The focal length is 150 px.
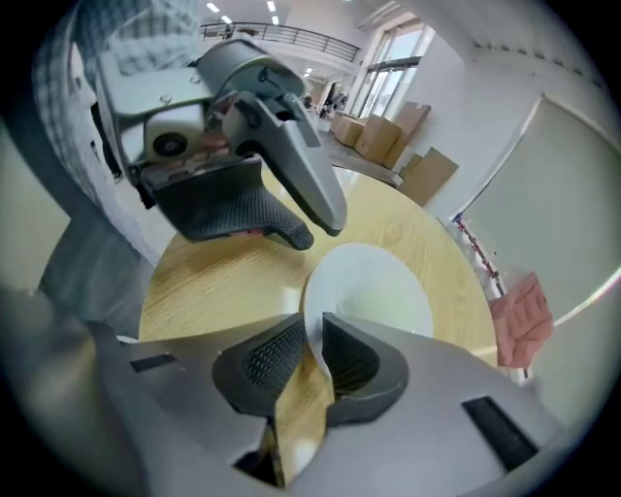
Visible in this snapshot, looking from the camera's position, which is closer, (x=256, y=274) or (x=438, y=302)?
(x=256, y=274)

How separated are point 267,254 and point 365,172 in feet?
7.681

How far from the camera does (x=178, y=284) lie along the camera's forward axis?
92 millimetres

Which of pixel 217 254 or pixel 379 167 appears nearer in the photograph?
pixel 217 254

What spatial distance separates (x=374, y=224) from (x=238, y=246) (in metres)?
0.186

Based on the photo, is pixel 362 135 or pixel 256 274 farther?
pixel 362 135

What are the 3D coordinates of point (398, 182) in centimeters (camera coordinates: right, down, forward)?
(145.0, -102.6, 211.8)

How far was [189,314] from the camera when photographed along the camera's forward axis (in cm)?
8.4

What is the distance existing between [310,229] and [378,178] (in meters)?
2.360

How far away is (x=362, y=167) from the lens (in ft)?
6.552

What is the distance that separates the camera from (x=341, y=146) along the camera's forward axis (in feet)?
7.156

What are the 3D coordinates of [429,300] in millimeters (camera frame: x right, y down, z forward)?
(157, 75, 156)

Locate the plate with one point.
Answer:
[374,287]

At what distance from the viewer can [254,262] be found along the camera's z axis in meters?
0.125

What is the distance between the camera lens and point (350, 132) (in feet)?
7.007

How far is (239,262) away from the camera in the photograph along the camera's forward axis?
120 millimetres

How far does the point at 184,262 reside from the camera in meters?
0.103

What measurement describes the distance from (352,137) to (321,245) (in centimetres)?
285.5

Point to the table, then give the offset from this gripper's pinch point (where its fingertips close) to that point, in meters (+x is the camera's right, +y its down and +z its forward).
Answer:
[223,277], offset (-0.064, -0.026, 0.003)
